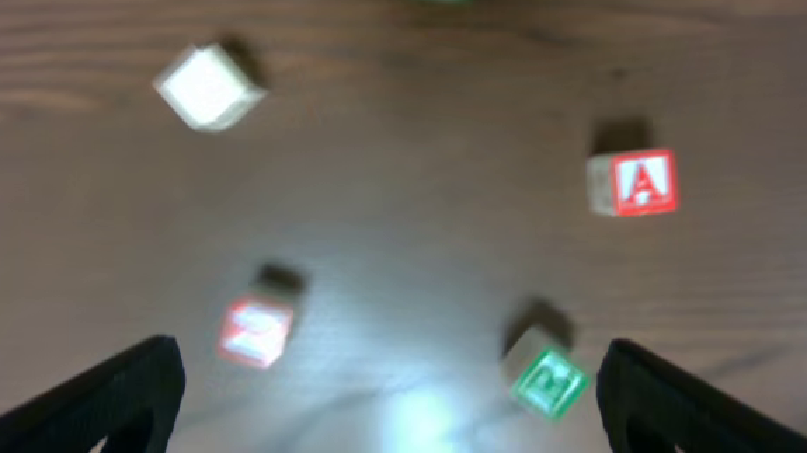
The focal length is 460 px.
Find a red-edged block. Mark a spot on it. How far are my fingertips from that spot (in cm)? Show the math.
Where the fingertips would meet: at (382, 362), depth ≈ 9.5 cm
Red-edged block: at (257, 327), depth ≈ 23.3 cm
Ahead = object depth - fingertip depth = 23.3 - 9.5 = 13.8 cm
Right of the fingertips ≈ -6.5 cm
Down from the fingertips ≈ 3.1 cm
Total distance = √(ahead² + right² + down²) = √(13.8² + (-6.5)² + 3.1²) = 15.6 cm
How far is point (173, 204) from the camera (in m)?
0.263
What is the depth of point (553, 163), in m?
0.250
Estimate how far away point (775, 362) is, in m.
0.253
